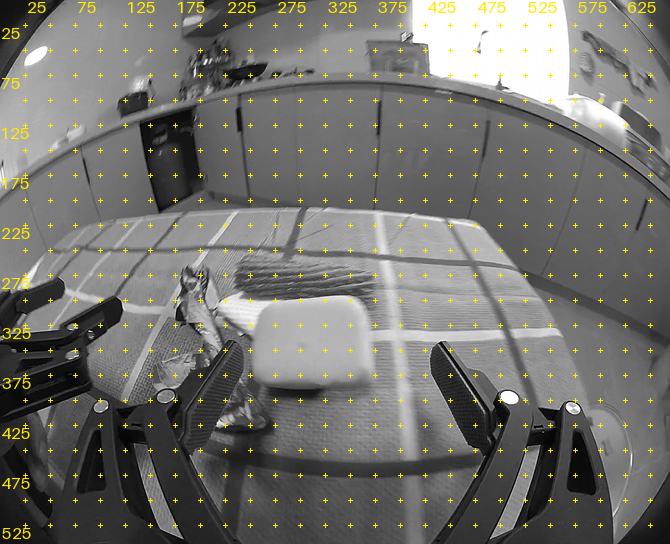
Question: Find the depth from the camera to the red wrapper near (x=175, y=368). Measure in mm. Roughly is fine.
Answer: About 127 millimetres.

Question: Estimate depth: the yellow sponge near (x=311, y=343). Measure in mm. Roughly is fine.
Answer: About 140 millimetres.

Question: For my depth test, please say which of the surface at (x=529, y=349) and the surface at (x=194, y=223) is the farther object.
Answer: The surface at (x=194, y=223).

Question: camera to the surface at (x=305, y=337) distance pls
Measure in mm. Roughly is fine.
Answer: About 142 millimetres.

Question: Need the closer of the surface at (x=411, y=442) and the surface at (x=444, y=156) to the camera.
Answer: The surface at (x=411, y=442).

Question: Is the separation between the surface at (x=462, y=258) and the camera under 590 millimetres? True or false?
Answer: True.

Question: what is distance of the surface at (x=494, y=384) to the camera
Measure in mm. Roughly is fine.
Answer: About 157 millimetres.

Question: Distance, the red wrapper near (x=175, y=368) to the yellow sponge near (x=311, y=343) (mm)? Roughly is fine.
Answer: About 86 millimetres.

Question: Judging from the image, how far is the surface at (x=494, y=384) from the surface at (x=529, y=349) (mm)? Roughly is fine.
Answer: About 58 millimetres.

